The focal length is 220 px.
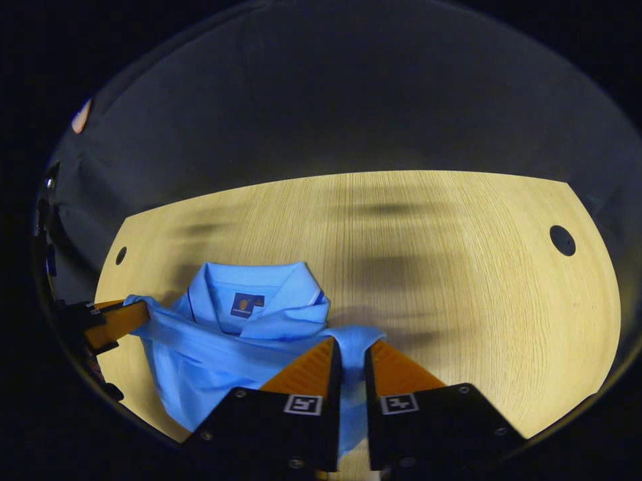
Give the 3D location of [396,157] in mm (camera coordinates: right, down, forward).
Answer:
(108, -139, 280)

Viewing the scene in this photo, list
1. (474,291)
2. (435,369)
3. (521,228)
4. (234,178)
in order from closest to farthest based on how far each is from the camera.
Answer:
(435,369)
(474,291)
(521,228)
(234,178)

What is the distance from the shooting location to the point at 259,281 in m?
0.235

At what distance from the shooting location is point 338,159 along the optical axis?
11.69 inches

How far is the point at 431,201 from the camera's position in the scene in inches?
9.97

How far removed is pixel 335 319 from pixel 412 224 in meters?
0.153

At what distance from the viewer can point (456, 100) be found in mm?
167

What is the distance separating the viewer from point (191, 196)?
0.397 meters

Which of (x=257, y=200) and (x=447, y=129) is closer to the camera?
(x=447, y=129)

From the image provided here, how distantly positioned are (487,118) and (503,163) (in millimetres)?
106

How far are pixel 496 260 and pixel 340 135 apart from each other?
26.3 centimetres

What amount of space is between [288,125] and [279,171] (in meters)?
0.097

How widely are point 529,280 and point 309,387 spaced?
25.0cm

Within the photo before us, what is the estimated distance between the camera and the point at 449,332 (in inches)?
6.08

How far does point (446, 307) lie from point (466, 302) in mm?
23

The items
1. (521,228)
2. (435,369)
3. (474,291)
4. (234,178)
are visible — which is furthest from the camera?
(234,178)

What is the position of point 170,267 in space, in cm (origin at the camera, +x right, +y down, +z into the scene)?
(-25.8, 4.9, 29.9)

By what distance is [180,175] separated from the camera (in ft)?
1.100

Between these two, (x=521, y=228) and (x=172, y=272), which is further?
(x=172, y=272)

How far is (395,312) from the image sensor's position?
183 millimetres

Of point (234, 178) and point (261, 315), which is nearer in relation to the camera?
point (261, 315)

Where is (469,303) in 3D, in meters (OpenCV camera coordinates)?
(0.143, 0.070, 0.164)

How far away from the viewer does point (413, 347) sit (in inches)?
6.21
